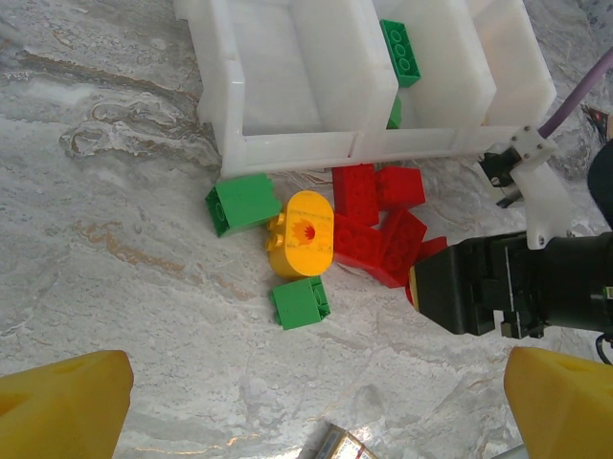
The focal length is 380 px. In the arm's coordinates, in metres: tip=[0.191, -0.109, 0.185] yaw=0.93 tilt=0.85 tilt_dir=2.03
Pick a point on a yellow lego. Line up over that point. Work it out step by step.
Yellow lego: at (301, 241)
Where the gripper would land: (190, 352)
Error right in the image ≈ 0.064 m
Error up in the image ≈ 0.075 m
Image right, in the arm's axes = (cos(yaw), sin(yaw)) = (cos(0.93), sin(0.93)) = (0.598, 0.802)
Image up, in the arm's axes = (-sin(yaw), cos(yaw)) = (-0.802, 0.598)
Move = error right × image right + error up × image up = 0.064 × (0.598, 0.802) + 0.075 × (-0.802, 0.598) = (-0.022, 0.096) m
Goal = tip + move = (0.191, -0.109) + (-0.022, 0.096) = (0.169, -0.013) m
Distance to move = √((-0.022)² + 0.096²) = 0.098 m
Lined up before the move (within 0.02 m)? 0.098 ≥ 0.02, so no
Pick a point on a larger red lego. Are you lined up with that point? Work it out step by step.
Larger red lego: at (354, 181)
Where the gripper would land: (190, 352)
Error right in the image ≈ 0.119 m
Error up in the image ≈ 0.137 m
Image right, in the arm's axes = (cos(yaw), sin(yaw)) = (cos(0.93), sin(0.93)) = (0.598, 0.802)
Image up, in the arm's axes = (-sin(yaw), cos(yaw)) = (-0.802, 0.598)
Move = error right × image right + error up × image up = 0.119 × (0.598, 0.802) + 0.137 × (-0.802, 0.598) = (-0.039, 0.177) m
Goal = tip + move = (0.191, -0.109) + (-0.039, 0.177) = (0.152, 0.068) m
Distance to move = √((-0.039)² + 0.177²) = 0.181 m
Lined up (within 0.02 m)? 0.181 ≥ 0.02, so no
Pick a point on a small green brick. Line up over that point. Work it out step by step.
Small green brick: at (395, 31)
Where the gripper would land: (190, 352)
Error right in the image ≈ 0.167 m
Error up in the image ≈ 0.309 m
Image right, in the arm's axes = (cos(yaw), sin(yaw)) = (cos(0.93), sin(0.93)) = (0.598, 0.802)
Image up, in the arm's axes = (-sin(yaw), cos(yaw)) = (-0.802, 0.598)
Move = error right × image right + error up × image up = 0.167 × (0.598, 0.802) + 0.309 × (-0.802, 0.598) = (-0.148, 0.319) m
Goal = tip + move = (0.191, -0.109) + (-0.148, 0.319) = (0.043, 0.210) m
Distance to move = √((-0.148)² + 0.319²) = 0.352 m
Lined up before the move (within 0.02 m)? 0.352 ≥ 0.02, so no
